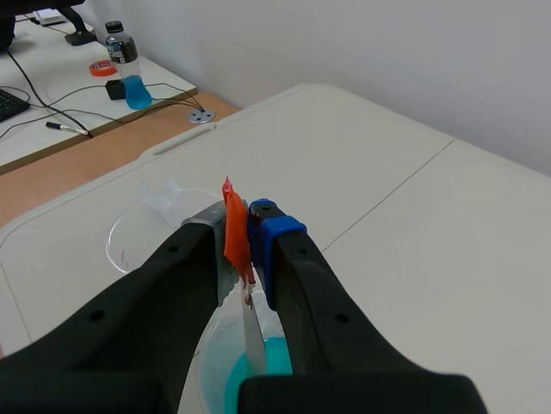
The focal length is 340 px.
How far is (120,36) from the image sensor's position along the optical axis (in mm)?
821

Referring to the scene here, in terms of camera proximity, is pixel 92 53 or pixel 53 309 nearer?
pixel 53 309

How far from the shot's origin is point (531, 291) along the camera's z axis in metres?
0.310

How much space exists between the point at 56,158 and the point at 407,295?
85.7 centimetres

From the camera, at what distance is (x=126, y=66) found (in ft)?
2.875

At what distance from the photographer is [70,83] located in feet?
3.475

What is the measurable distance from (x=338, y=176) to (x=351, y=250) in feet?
0.376

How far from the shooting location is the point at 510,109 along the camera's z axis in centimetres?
46.5

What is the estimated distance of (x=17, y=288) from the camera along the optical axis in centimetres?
31.7

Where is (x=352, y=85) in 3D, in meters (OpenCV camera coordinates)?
(0.137, -0.225, 0.636)

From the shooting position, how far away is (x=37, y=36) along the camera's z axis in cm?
135.6

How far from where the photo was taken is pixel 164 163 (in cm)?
44.6

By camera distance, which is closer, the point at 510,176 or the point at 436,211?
the point at 436,211

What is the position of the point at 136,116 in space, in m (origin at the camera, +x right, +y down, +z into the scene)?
(-0.400, -0.247, 0.932)

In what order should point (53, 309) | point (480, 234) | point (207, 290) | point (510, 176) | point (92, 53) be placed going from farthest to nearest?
1. point (92, 53)
2. point (510, 176)
3. point (480, 234)
4. point (53, 309)
5. point (207, 290)

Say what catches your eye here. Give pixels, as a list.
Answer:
- orange handle (233, 231)

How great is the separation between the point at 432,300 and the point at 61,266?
361 mm

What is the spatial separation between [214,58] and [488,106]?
692 millimetres
